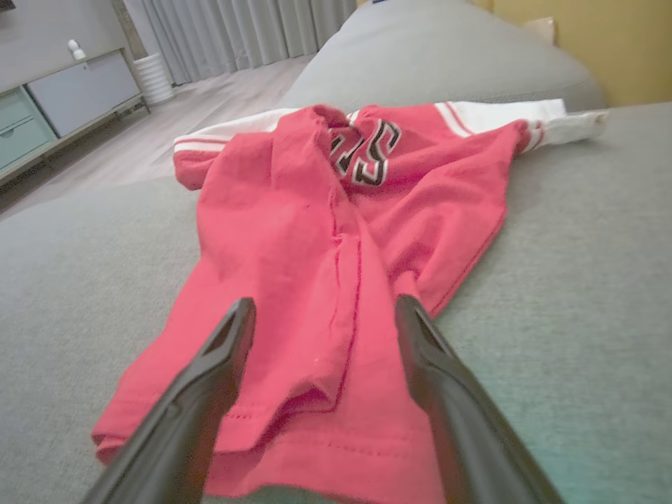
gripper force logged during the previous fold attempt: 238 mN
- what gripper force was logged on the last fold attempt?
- It was logged at 238 mN.
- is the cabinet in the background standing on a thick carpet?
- No, the floor by the cabinet is bare and looks like grey wood planks.
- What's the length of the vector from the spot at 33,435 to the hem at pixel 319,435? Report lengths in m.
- Around 0.162 m
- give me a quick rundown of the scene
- A red garment with white striped sleeves and lettering lies rumpled on a grey upholstered surface, with two dark gripper fingers in front of it. Behind are a grey cushion and something yellow on the right, and a low cabinet, a white ribbed pot and grey curtains on the left.
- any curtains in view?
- Yes, at the back.
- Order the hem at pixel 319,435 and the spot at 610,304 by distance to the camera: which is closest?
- The hem at pixel 319,435
